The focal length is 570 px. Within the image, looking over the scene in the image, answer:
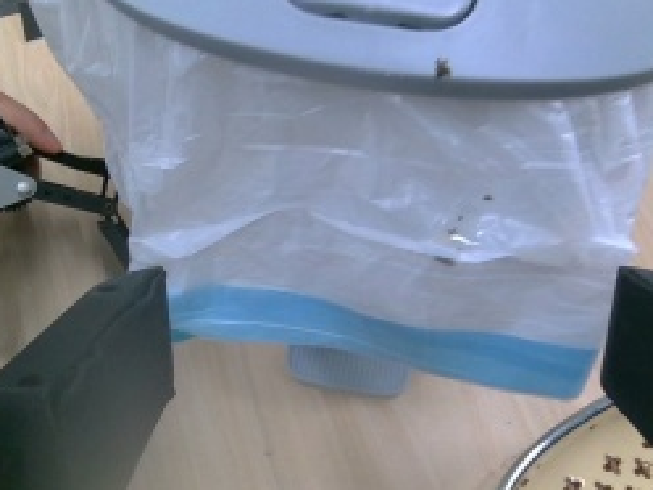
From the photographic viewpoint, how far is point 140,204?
166 mm

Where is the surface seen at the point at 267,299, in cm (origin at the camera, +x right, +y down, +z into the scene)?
(-1.8, 1.7, 18.0)

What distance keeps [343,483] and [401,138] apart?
23.1 centimetres

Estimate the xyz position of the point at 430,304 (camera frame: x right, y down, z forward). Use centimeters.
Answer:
(2.8, 1.6, 15.2)

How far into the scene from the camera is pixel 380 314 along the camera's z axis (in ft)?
0.537

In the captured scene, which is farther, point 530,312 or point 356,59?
point 530,312

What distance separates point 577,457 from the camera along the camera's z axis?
21.0 cm

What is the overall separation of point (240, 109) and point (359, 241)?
45 millimetres

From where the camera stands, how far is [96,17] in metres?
0.152

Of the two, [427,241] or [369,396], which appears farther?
[369,396]

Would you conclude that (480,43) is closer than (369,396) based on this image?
Yes

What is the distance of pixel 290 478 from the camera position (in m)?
0.307

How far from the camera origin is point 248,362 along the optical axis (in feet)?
1.110

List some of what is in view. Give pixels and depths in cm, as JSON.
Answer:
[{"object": "bin", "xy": [372, 172], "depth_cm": 14.0}]

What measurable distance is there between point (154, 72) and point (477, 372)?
0.382ft

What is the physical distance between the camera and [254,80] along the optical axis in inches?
5.22

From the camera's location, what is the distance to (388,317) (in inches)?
6.39
